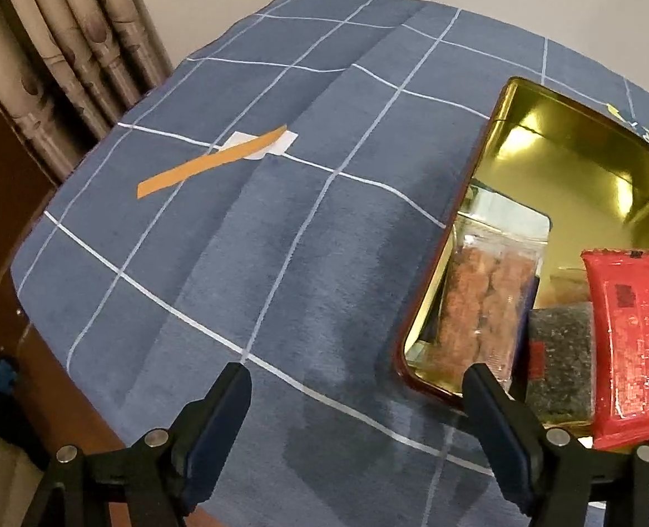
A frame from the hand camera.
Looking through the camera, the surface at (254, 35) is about 36.1 centimeters away.
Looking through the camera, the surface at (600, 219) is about 19.3 centimeters away.
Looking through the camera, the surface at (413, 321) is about 13.5 centimeters away.
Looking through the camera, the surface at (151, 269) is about 22.0 centimeters away.
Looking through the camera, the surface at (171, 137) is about 28.2 centimeters away.
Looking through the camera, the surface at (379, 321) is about 17.7 centimeters away.
